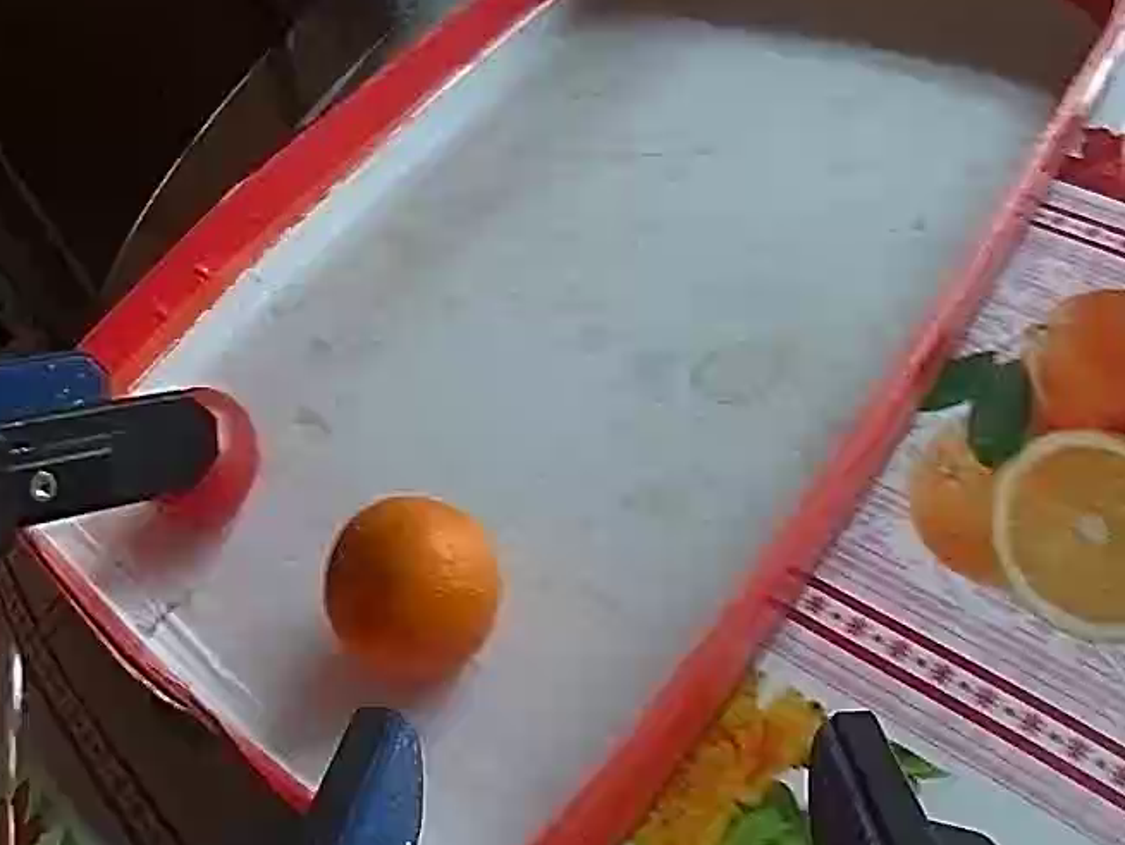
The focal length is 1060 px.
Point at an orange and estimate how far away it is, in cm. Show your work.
Position in the image: (411, 585)
Endpoints: (383, 674), (441, 501)
Size in pixels = √((441 − 383)² + (674 − 501)²) = 182 px
Real size ≈ 3.4 cm
Distance from the camera = focal length × real size ÷ size in pixels = 1060 × 3.4 ÷ 182 = 19.8 cm
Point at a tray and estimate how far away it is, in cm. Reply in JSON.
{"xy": [623, 276], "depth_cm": 27.0}
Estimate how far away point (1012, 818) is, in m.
0.16
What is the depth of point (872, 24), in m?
0.31
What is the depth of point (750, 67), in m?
0.32
